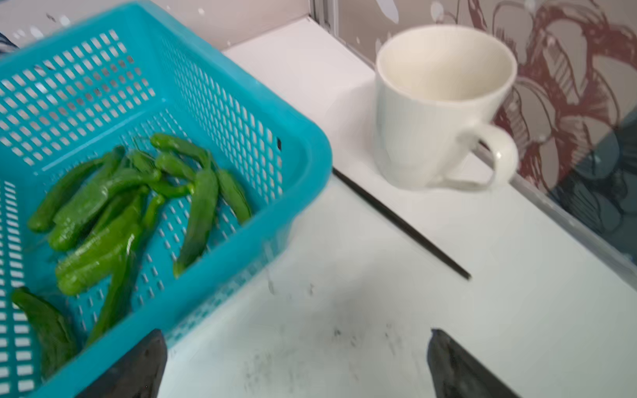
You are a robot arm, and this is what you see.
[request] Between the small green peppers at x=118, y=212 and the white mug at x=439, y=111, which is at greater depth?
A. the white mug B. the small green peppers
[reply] B. the small green peppers
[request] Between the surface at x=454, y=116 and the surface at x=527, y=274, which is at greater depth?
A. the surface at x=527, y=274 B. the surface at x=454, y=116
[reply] A. the surface at x=527, y=274
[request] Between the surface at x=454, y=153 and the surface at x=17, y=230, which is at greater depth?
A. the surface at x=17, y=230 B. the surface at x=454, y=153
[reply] A. the surface at x=17, y=230
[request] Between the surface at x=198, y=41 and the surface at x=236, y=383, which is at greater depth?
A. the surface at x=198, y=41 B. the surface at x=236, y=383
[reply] A. the surface at x=198, y=41
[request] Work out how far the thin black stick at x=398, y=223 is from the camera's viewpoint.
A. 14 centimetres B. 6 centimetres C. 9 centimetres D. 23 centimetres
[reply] D. 23 centimetres
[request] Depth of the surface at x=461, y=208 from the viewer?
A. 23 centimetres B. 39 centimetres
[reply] A. 23 centimetres
